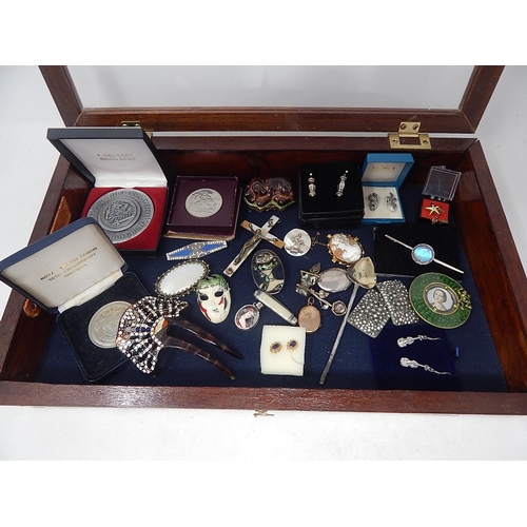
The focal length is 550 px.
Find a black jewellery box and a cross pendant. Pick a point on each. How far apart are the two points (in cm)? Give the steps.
Black jewellery box: pixel (119, 182), depth ~ 55.6 cm
Cross pendant: pixel (254, 242), depth ~ 52.8 cm
Offset in the image plane ~ 15.0 cm
Depth offset = 55.6 - 52.8 = 2.8 cm
Total distance = sqrt(offset in the image plane**2 + depth offset**2) = sqrt(15.0**2 + 2.8**2) = 15.3 cm
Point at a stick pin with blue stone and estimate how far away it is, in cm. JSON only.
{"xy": [424, 254], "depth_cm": 51.9}
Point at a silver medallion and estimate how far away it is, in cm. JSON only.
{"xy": [122, 213], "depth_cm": 53.4}
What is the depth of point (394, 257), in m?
0.522
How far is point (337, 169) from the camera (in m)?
0.537
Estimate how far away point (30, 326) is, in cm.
46.8
